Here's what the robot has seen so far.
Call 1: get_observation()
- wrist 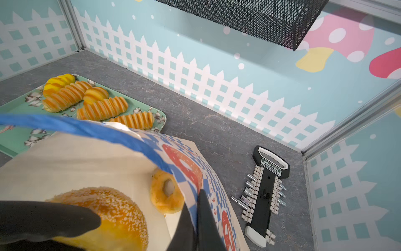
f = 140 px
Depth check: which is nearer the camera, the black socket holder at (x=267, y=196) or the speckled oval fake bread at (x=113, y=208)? the speckled oval fake bread
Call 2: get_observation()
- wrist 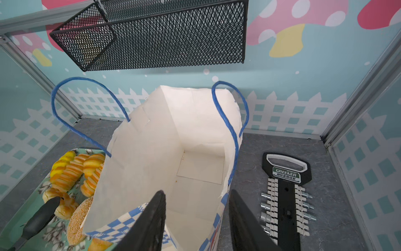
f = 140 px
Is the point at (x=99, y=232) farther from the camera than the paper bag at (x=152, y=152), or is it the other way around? the paper bag at (x=152, y=152)
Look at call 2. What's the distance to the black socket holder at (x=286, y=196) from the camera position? 37.6 cm
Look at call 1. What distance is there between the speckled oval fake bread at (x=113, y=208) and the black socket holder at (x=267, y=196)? 41.9 cm
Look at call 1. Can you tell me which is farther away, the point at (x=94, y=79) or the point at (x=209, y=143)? the point at (x=94, y=79)
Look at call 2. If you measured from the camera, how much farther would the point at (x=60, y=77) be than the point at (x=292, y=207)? 28.6 cm
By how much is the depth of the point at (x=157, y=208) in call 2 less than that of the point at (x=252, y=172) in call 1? 39.3 cm
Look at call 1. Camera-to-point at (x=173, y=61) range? 60.2 cm
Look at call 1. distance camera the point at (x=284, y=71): 45.6 cm
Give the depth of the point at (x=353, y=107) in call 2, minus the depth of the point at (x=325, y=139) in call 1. -12.8 cm
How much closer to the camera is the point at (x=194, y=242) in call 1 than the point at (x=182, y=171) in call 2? 41.5 cm
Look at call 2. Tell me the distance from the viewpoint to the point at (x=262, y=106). 48.9 cm
